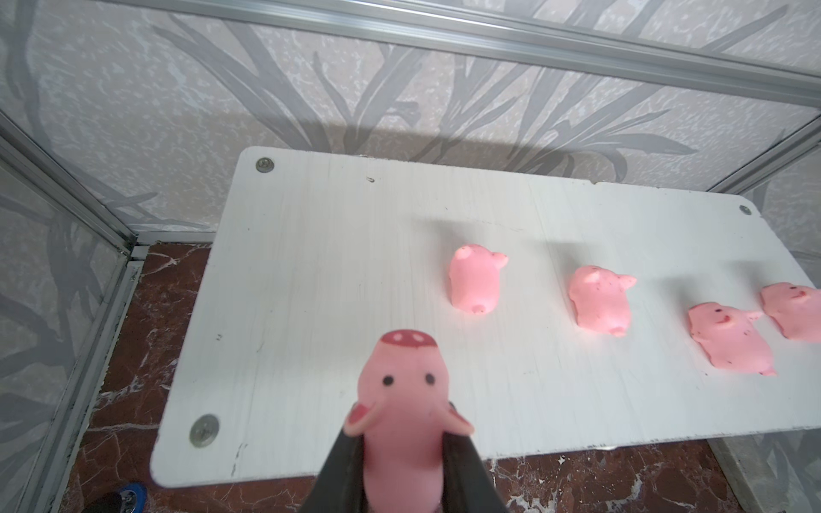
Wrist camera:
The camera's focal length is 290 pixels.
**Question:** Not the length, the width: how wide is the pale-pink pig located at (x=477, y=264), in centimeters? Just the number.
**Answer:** 3.2

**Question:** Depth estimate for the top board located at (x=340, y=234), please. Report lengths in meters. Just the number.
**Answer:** 0.200

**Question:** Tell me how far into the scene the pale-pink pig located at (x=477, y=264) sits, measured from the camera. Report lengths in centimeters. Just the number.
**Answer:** 17.9

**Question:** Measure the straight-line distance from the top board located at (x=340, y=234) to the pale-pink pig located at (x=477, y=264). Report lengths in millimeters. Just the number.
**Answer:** 94

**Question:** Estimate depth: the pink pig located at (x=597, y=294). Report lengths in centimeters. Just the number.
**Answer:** 18.9

